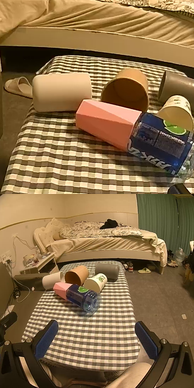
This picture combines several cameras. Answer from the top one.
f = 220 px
Could you estimate how far the tan cup seen at (126, 90) is from the camera?
About 377 millimeters.

How far away does the printed paper cup seen at (177, 113) sit from the point where this was shot?
About 329 millimeters.

What's the white cup seen at (62, 92)'s width?
About 67 millimeters.

Now find how far the cut blue-labelled bottle seen at (166, 146) is from the printed paper cup seen at (177, 113).
About 80 millimeters.

Judging from the image, how far is the tan cup seen at (126, 90) from the white cup seen at (62, 92)?
About 113 millimeters.

